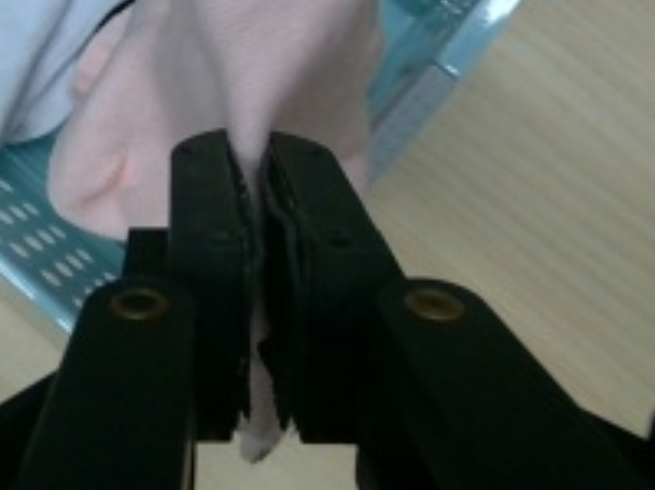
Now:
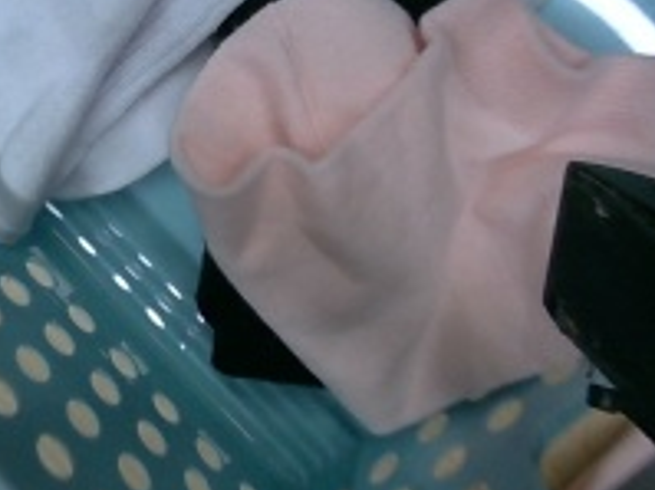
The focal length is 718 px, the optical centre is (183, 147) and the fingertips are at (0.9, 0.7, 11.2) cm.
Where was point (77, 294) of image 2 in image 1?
[26, 197]
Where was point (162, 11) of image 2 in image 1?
[62, 26]
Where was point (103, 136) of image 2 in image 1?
[34, 103]
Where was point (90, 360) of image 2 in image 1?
[37, 225]
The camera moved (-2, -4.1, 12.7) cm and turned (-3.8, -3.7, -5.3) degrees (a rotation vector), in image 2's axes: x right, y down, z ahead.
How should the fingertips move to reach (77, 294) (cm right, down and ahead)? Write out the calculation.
In image 1: (26, 197)
Lens distortion: small
Without the rotation = (26, 197) rotated by (3.8, 3.7, 5.3) degrees = (72, 137)
Parallax in y = 137 - 294 = -157 px
Pixels from centre = 137 - 147 = -10 px
Depth = (focal length · move down - pixels from centre · move ahead) / parallax = (718 · (-4.1) - (-10) · 12.7) / (-157) = (-2943.8 - (-127)) / (-157) = -2816.8 / (-157) = 17.9 cm
Right of the camera = (x - centre x) · depth / focal length = (77 - 183) · 17.9 / 718 = -2.6 cm
Down from the camera = (y - centre y) · depth / focal length = (294 - 147) · 17.9 / 718 = 3.7 cm
From the fingertips = (right, down, depth) - fingertips = (-2.6, 3.7, 17.9) - (0.9, 0.7, 11.2) = (-3.5, 3.0, 6.7) cm
If I closed now, would that point be between the fingertips? no
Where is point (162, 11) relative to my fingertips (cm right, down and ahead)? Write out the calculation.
In image 1: (62, 26)
Lens distortion: small
Without the rotation = (62, 26) rotated by (3.8, 3.7, 5.3) degrees = (122, -31)
Parallax in y = -31 - 11 = -42 px
Pixels from centre = -31 - 147 = -178 px
Depth = (focal length · move down - pixels from centre · move ahead) / parallax = (718 · (-4.1) - (-178) · 12.7) / (-42) = (-2943.8 - (-2260.6)) / (-42) = -683.2 / (-42) = 16.3 cm
Right of the camera = (x - centre x) · depth / focal length = (162 - 183) · 16.3 / 718 = -0.5 cm
Down from the camera = (y - centre y) · depth / focal length = (11 - 147) · 16.3 / 718 = -3.1 cm
From the fingertips = (right, down, depth) - fingertips = (-0.5, -3.1, 16.3) - (0.9, 0.7, 11.2) = (-1.4, -3.8, 5.1) cm
If I closed now, would that point be between the fingertips? no
